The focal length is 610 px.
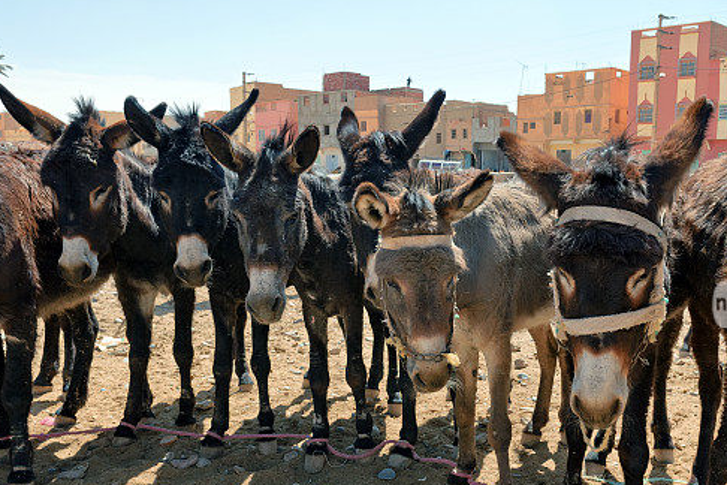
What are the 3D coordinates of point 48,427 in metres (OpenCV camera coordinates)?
(-3.14, 1.89, 6.45)

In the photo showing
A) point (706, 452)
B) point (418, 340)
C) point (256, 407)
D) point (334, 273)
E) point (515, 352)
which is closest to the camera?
point (418, 340)

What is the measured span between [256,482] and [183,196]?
249cm

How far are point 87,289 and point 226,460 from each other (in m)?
2.11

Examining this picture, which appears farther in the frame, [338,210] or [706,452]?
[338,210]

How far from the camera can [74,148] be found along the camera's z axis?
5715mm

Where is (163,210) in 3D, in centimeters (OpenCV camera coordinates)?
(-174, -26, 577)

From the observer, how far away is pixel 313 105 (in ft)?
177

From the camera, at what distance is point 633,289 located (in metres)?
2.71

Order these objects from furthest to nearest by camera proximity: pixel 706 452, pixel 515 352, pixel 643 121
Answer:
pixel 643 121 > pixel 515 352 > pixel 706 452

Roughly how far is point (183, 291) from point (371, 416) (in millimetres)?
2198

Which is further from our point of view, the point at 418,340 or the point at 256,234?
the point at 256,234

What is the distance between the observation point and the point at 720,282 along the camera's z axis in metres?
3.27

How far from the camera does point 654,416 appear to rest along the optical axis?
5072 millimetres

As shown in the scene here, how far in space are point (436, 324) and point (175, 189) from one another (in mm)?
2976

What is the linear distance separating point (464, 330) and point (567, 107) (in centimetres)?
4445

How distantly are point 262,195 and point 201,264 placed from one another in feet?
2.94

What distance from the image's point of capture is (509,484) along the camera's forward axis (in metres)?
4.11

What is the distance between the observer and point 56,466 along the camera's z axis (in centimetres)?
565

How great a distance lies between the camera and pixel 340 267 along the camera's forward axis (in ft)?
18.0

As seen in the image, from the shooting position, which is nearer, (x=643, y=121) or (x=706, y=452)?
(x=706, y=452)

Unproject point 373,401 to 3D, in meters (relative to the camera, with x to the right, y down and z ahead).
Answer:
(0.11, 1.75, 6.55)

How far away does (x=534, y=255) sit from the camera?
4811 mm
